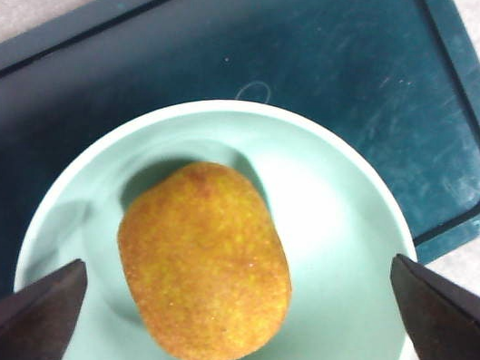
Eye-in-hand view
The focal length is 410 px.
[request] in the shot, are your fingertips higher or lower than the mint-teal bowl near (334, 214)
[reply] Lower
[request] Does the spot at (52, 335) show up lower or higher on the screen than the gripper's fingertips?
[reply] Lower
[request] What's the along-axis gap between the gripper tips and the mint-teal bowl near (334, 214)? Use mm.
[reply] ~44 mm
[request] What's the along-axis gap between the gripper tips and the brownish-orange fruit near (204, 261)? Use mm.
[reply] ~12 mm
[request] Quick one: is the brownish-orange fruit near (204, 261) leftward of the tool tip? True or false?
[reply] True
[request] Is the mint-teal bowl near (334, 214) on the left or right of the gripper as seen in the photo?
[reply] Right
